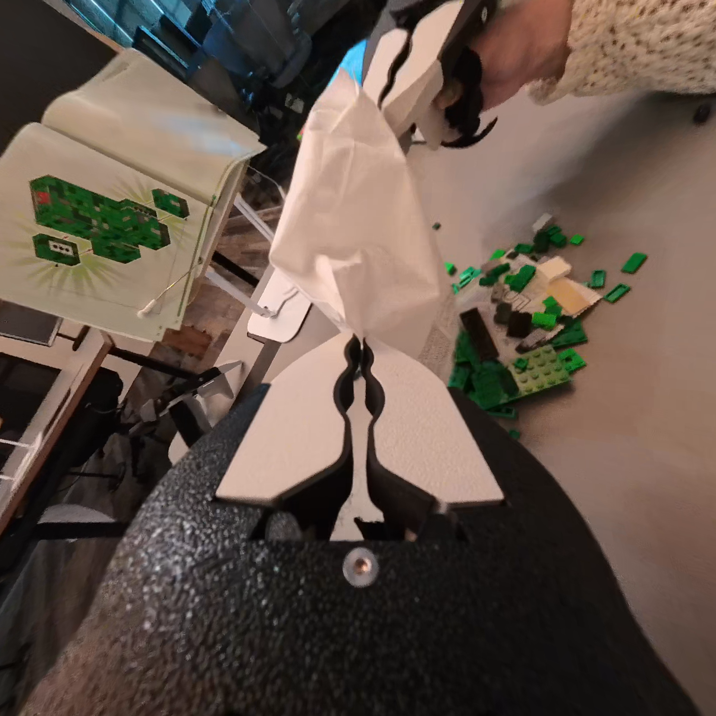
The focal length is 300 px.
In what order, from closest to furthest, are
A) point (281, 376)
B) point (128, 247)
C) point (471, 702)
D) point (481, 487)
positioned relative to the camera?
point (471, 702) < point (481, 487) < point (281, 376) < point (128, 247)

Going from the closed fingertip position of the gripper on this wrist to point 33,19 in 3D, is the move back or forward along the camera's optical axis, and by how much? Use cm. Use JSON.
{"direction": "forward", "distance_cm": 19.8}

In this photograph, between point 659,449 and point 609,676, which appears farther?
point 659,449

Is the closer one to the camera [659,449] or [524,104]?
[659,449]

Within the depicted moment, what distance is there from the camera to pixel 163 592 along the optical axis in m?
0.05

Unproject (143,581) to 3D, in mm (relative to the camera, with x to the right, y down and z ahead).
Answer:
(-36, 38, 51)

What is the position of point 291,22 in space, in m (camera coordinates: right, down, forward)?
(-0.609, -3.072, 2.748)

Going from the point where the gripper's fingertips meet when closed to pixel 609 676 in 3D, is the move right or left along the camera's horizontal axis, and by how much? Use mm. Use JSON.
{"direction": "right", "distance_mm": 32}

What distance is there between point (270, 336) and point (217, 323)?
2.33 meters

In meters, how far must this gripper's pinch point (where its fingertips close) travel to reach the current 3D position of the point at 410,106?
0.16

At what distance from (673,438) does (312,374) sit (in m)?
0.23

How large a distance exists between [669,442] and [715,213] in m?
0.17

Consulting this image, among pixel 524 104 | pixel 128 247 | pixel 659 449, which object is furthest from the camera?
pixel 524 104

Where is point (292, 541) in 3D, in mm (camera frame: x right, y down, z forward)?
(-11, 32, 53)

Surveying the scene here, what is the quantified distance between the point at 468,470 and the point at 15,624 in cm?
473.9

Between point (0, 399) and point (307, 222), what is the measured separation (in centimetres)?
287.9

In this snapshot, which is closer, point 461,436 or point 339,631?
point 339,631

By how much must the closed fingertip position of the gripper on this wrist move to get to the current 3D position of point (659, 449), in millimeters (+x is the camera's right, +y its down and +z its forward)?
(186, 65, 42)

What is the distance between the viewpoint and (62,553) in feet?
8.77

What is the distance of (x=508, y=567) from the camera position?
0.05 meters

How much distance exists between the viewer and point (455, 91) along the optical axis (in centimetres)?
21.1

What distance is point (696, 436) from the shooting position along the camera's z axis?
17.9 cm

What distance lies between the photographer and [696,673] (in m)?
0.15

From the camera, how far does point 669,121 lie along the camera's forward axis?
257mm

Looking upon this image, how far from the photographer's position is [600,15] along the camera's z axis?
21.4 centimetres

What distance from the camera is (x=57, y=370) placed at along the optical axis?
208.4 centimetres

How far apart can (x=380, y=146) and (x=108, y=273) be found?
1.086 ft
